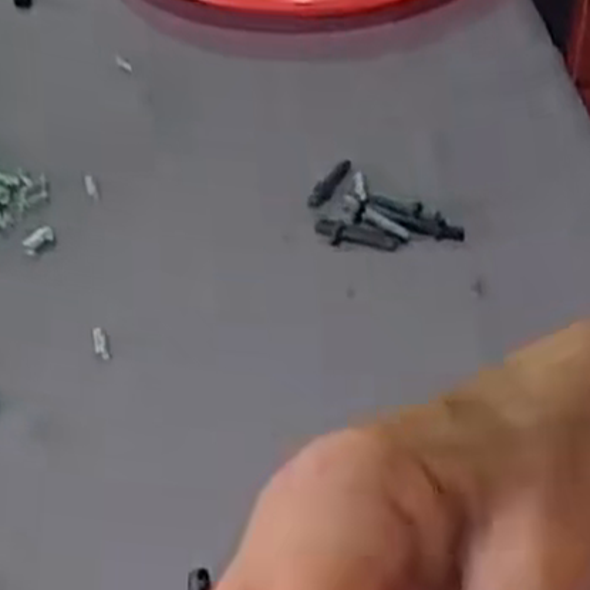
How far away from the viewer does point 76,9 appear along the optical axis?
1.977 feet

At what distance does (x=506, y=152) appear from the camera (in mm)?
500

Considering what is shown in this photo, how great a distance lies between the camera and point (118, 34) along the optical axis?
0.577m

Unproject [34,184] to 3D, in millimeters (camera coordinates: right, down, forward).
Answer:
(-112, -48, 491)

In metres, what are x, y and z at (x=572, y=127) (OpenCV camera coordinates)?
(0.128, -0.078, 0.502)

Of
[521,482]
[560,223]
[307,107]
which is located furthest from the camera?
[307,107]

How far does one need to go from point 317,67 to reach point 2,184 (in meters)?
0.166

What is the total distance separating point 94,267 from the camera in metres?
0.473

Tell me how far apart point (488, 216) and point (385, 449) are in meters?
0.263

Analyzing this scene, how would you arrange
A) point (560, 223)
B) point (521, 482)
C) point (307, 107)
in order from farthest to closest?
1. point (307, 107)
2. point (560, 223)
3. point (521, 482)

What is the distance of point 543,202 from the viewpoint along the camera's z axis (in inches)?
18.59

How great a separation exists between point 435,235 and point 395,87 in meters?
0.122

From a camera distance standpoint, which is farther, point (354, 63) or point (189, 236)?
point (354, 63)

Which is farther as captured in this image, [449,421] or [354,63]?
[354,63]

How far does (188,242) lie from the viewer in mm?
495

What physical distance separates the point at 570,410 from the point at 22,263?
0.288 meters

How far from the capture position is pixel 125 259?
0.478 metres

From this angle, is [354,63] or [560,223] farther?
[354,63]

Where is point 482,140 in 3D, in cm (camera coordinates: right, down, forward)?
(8.7, -7.2, 50.6)

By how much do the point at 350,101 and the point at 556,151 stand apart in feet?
0.355

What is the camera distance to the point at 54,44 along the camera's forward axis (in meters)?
0.574

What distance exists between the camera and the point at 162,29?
0.590m

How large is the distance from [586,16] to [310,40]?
0.284 meters
